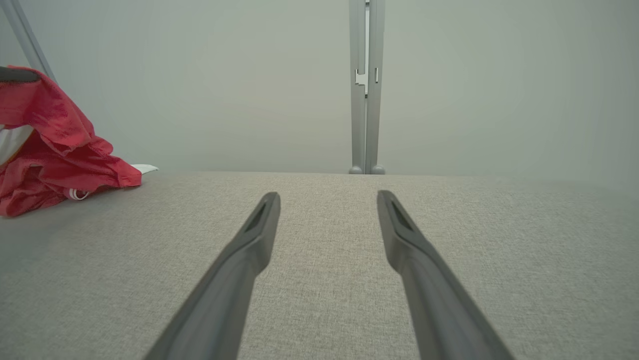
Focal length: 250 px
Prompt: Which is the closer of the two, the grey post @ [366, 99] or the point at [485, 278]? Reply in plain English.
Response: Between the grey post @ [366, 99] and the point at [485, 278], the one that comes first in depth is the point at [485, 278].

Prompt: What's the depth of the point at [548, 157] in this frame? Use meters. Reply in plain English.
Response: In camera coordinates, the point at [548, 157] has a depth of 0.619 m.

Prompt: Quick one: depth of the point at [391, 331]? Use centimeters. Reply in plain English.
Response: The point at [391, 331] lies at roughly 18.3 cm from the camera.

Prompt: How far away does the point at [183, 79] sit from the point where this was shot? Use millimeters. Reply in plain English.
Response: Along the camera's viewing axis, the point at [183, 79] is 693 mm out.

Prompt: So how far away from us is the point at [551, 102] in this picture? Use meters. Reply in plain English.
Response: Seen from the camera, the point at [551, 102] lies at a depth of 0.559 m.

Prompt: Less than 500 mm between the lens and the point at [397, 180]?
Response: yes

